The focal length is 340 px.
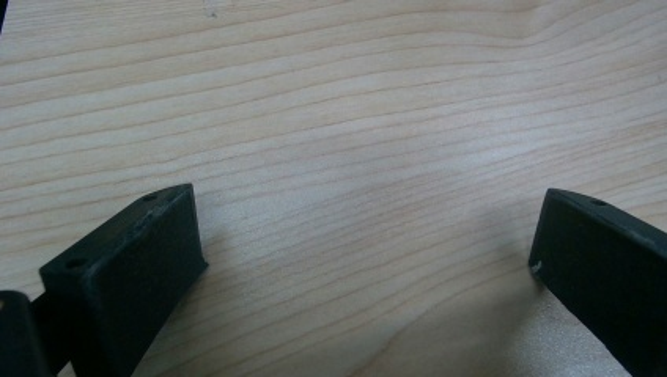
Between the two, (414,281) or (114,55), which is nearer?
(414,281)

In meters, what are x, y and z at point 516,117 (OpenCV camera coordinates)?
(0.064, -0.025, 0.118)

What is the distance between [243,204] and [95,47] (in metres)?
0.090

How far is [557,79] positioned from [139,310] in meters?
0.148

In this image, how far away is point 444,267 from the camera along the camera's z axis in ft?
0.315

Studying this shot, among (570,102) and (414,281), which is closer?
(414,281)

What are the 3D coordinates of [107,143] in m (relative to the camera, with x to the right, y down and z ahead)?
(-0.074, -0.015, 0.112)

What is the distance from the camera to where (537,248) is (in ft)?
0.292

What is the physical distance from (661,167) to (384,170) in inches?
3.57

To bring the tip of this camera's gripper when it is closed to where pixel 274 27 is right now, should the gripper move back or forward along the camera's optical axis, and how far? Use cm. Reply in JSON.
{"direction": "forward", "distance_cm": 2.1}

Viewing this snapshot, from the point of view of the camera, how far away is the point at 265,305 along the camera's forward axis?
3.60 inches

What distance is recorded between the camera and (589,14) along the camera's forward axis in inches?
5.48

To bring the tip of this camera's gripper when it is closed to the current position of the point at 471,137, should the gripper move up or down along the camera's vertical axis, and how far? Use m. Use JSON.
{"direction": "up", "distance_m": 0.025}

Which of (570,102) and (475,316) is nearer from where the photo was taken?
(475,316)

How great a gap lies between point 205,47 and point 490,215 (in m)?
0.117

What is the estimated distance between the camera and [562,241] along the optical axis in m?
0.076

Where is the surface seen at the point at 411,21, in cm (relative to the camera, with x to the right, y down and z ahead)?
(3.1, -6.8, 13.7)

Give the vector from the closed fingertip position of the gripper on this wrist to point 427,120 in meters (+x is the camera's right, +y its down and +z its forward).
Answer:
(0.022, -0.031, 0.003)

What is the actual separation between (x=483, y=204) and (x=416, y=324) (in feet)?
0.137

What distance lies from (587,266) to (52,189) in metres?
0.144

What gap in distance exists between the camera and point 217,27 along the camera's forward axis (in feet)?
0.440

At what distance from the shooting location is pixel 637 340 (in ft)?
0.201

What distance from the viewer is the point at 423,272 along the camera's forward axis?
0.095 m

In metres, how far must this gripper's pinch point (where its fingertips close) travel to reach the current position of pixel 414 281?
0.029

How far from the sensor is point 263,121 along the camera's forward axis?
116mm
